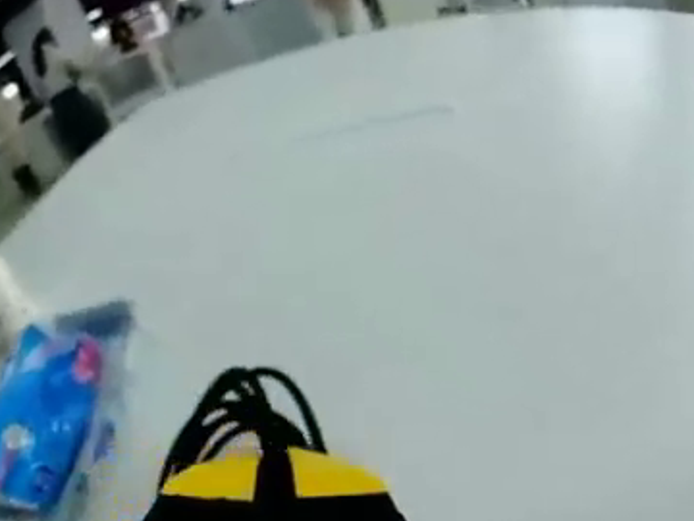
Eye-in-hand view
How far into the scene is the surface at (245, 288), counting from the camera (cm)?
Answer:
27.8cm.
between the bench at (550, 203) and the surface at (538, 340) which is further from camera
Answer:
The bench at (550, 203).
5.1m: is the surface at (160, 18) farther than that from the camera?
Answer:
No.
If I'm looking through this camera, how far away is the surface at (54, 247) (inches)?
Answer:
16.9in.
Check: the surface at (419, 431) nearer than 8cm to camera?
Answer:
No.
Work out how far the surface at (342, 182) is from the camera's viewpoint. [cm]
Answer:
35.9cm.
